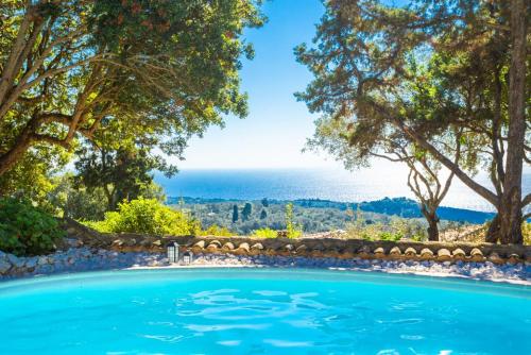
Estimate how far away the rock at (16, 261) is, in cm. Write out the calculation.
Edges: (7, 258), (24, 261)
Physical size ≈ 30.8 cm
Size in the image = √((24 - 7)² + (261 - 258)²) = 17 px
Focal length ≈ 500 px
Depth = focal length · physical size / size in the image = 500 · 30.8 / 17 = 905.9 cm
